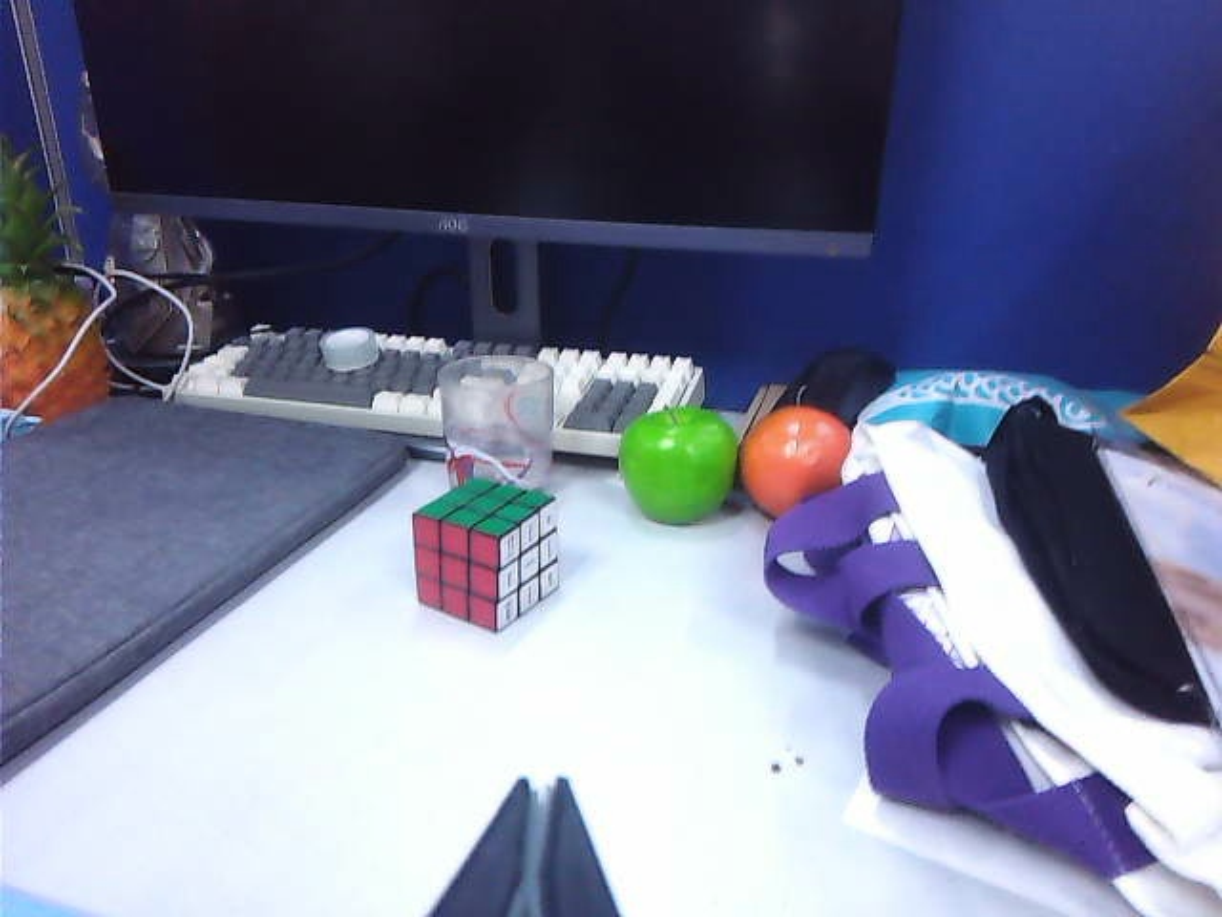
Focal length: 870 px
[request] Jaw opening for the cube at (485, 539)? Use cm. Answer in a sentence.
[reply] The real width of the cube at (485, 539) is roughly 7.6 cm.
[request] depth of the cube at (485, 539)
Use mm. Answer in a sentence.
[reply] The depth of the cube at (485, 539) is 437 mm.
